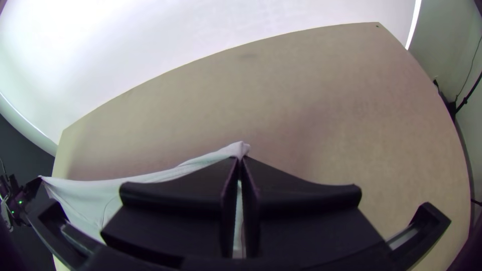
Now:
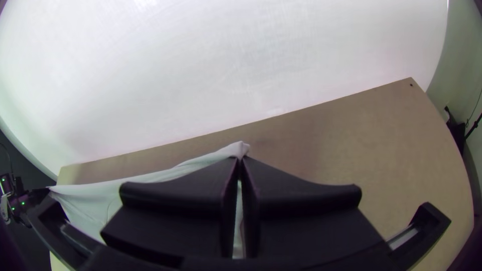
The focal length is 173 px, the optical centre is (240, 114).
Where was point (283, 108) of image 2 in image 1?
[266, 35]
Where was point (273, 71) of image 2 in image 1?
[256, 8]
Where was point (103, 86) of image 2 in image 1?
[121, 25]
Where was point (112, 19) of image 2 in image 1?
out of view
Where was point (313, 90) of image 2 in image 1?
[290, 24]
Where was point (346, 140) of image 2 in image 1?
[315, 51]
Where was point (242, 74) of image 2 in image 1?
[233, 9]
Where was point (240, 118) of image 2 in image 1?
[231, 44]
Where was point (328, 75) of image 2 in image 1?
[302, 14]
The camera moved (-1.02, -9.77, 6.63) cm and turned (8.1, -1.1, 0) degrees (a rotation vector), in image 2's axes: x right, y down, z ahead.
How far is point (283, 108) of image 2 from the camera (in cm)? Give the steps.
In image 1: (266, 35)
Lens distortion: too large to triangulate
Estimated depth ≈ 25.6 cm
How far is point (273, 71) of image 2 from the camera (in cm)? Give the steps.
In image 1: (256, 8)
Lens distortion: too large to triangulate
Estimated depth ≈ 23.8 cm
